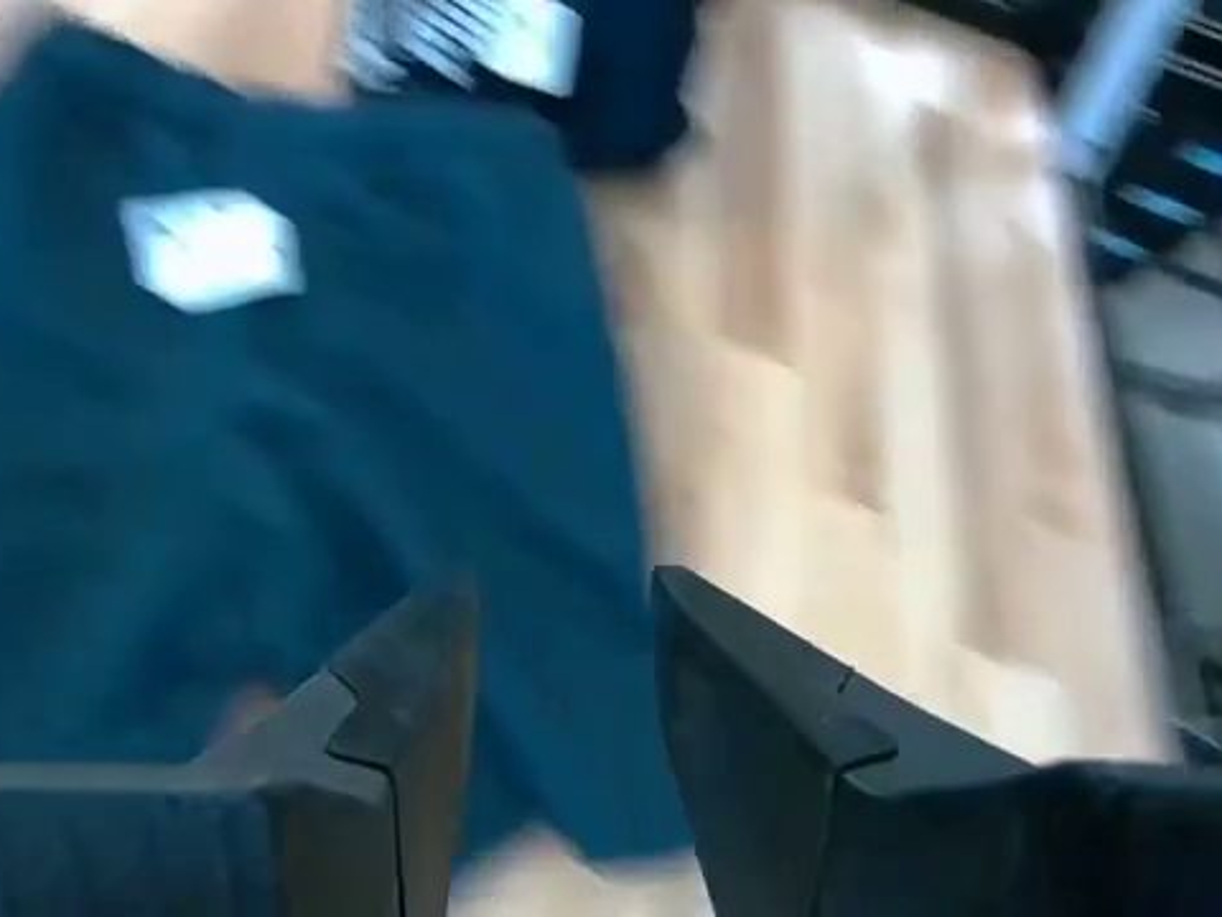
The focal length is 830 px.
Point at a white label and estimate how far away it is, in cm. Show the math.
Location: (212, 240)
Edge pixels: (131, 260), (295, 240)
Apparent span = sqrt((295 - 131)**2 + (260 - 240)**2) = 165 px
Physical span ~ 6.3 cm
Distance = focal length * physical span / apparent span = 830 * 6.3 / 165 = 31.7 cm
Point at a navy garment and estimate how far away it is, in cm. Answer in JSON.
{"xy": [80, 500], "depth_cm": 27.8}
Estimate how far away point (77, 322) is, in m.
0.300
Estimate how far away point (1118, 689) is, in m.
0.359
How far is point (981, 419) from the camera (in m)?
0.402
